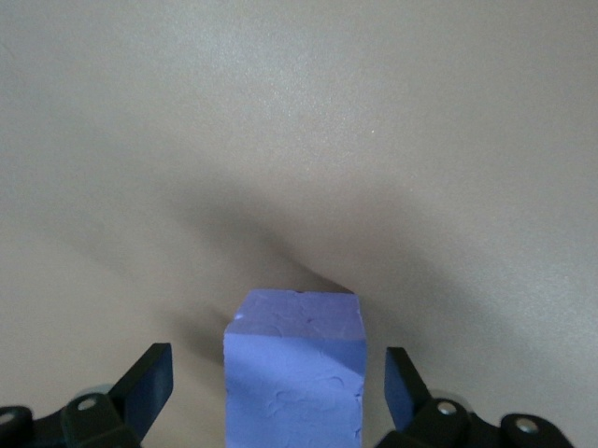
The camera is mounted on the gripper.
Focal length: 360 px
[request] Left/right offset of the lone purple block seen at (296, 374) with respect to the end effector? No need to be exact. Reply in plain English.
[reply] 8 mm right or so.
